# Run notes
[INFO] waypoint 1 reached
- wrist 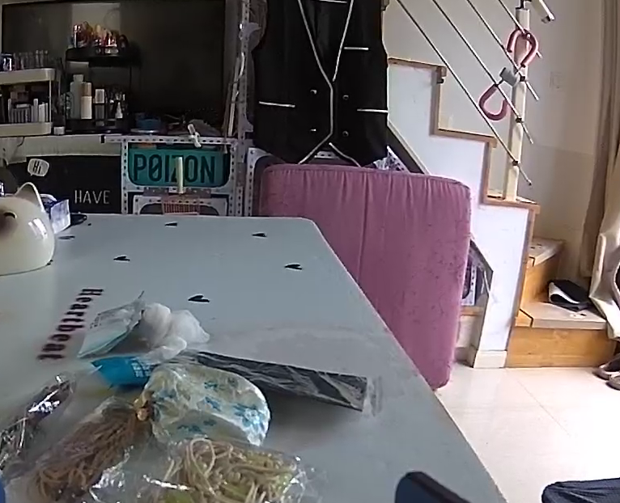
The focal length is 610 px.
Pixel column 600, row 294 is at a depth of 2.6 meters.
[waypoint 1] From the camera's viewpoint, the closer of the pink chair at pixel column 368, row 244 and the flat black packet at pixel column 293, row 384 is the flat black packet.
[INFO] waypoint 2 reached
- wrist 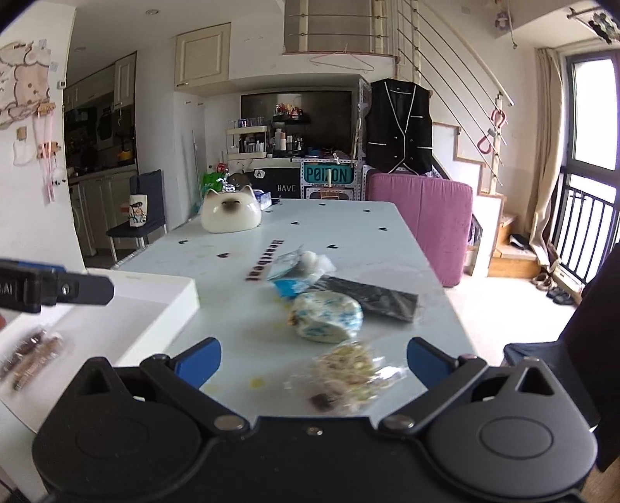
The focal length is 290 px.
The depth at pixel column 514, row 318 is 1.6 meters.
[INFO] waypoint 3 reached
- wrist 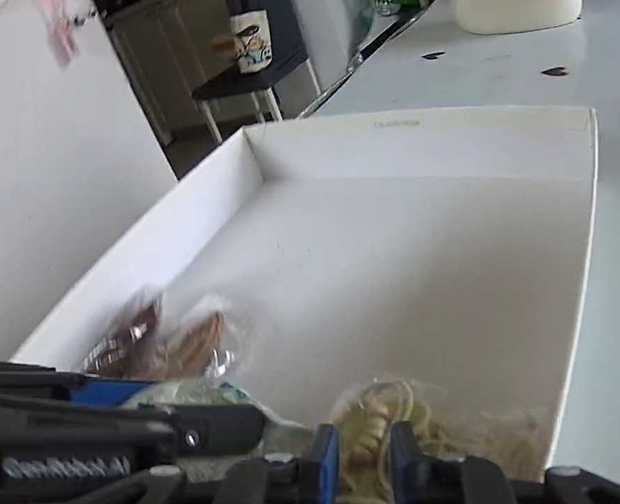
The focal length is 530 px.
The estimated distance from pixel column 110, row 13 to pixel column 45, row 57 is 1.9 meters.
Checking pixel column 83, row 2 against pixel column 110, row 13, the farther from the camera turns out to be pixel column 110, row 13.
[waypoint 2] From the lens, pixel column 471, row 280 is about 2.1 meters away.
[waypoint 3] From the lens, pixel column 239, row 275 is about 0.3 meters away.
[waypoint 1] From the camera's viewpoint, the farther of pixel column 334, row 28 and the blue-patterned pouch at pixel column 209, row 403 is pixel column 334, row 28.
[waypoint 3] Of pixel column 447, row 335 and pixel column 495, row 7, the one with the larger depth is pixel column 495, row 7.
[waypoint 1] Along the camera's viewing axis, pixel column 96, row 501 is 0.3 meters out.
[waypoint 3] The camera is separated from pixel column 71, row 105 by 1.2 meters.
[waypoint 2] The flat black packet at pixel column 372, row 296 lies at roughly 0.4 meters from the camera.
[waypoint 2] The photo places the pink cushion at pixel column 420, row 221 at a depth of 1.8 meters.
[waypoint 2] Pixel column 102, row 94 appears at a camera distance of 1.8 meters.
